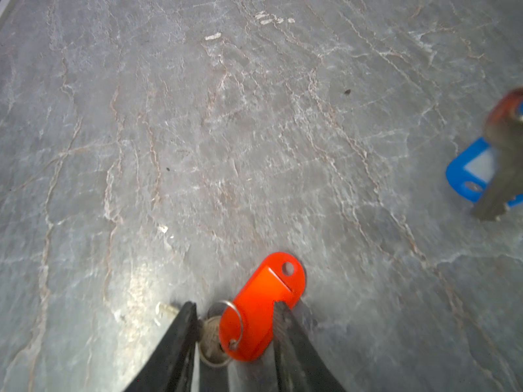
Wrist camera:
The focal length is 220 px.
**Question:** the depth at the orange-tagged key at (211, 339)? Use inches. Roughly is fine.
**Answer:** Around 4in.

**Question:** which way in the cam pic up or down so the jaws face the orange-tagged key at (211, 339)
**Answer:** Down.

